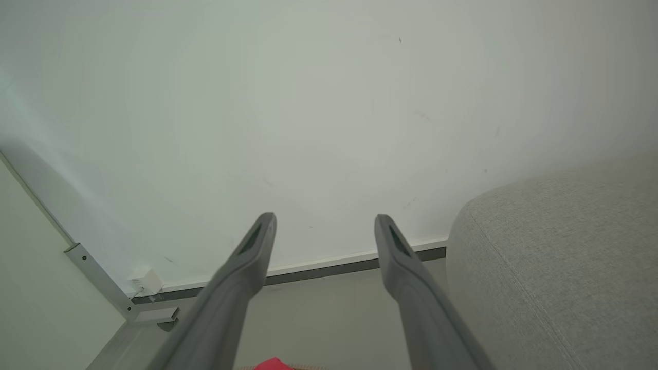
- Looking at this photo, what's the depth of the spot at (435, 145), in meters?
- 0.610 meters
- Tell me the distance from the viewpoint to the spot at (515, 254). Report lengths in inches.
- 11.9 inches
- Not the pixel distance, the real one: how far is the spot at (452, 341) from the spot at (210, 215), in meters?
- 0.825 meters
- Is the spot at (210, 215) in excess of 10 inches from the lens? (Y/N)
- Y
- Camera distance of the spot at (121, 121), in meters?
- 0.660 meters
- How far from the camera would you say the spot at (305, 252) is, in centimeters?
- 82.3 centimeters
